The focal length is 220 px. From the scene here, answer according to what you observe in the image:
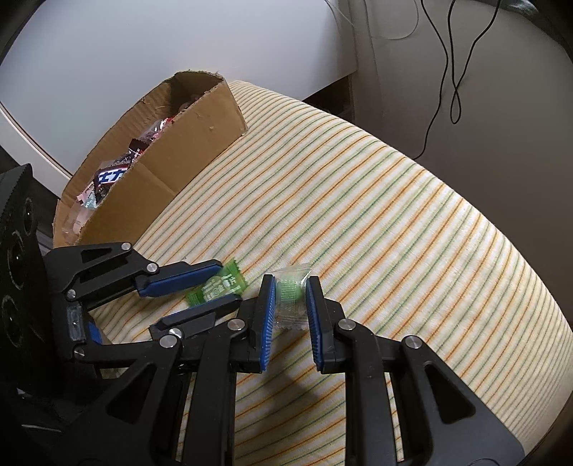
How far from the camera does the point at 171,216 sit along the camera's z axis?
0.189 meters

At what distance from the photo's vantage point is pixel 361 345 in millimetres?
66

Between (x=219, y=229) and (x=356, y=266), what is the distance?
0.105m

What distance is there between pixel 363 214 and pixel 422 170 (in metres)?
0.066

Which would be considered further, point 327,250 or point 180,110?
point 180,110

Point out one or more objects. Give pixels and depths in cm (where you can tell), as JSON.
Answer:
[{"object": "cardboard box", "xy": [186, 143], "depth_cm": 17.7}, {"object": "clear-wrapped candy", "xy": [292, 296]}]

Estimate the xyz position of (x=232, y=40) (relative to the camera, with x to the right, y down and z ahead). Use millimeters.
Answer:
(-89, -302, 254)

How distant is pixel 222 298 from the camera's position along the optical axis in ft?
0.433

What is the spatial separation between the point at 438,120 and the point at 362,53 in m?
0.234

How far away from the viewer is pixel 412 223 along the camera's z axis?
0.130 meters

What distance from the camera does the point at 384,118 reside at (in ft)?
1.617

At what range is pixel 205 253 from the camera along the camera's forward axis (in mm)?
162

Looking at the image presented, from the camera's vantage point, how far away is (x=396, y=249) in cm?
12.6

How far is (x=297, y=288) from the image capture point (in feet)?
0.378

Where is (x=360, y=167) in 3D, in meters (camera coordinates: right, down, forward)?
(0.055, -0.045, 0.158)

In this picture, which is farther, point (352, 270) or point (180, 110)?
point (180, 110)

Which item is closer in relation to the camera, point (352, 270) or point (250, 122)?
point (352, 270)

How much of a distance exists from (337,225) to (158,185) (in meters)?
0.164
